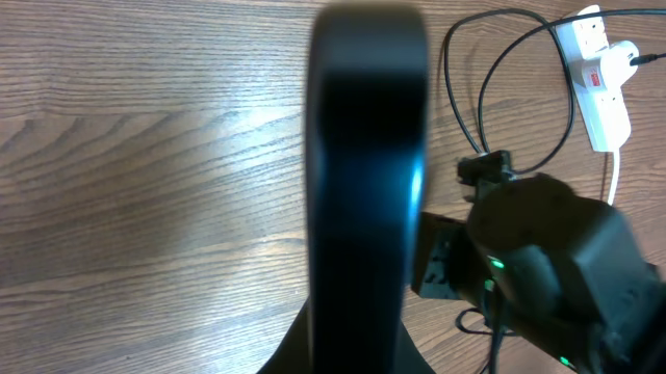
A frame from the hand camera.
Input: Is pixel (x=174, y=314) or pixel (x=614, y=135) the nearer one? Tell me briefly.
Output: Looks like pixel (x=174, y=314).
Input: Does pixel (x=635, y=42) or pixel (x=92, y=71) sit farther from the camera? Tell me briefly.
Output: I think pixel (x=635, y=42).
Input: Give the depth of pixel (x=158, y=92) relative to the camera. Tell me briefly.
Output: 27.6 cm, roughly.
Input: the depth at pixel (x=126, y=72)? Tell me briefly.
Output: 26.6 cm.
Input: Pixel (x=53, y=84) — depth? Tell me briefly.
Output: The depth is 24.9 cm.
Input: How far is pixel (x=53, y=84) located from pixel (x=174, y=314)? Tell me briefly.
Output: That's roughly 20.7 cm.
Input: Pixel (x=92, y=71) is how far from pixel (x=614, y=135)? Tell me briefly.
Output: Around 63.2 cm.
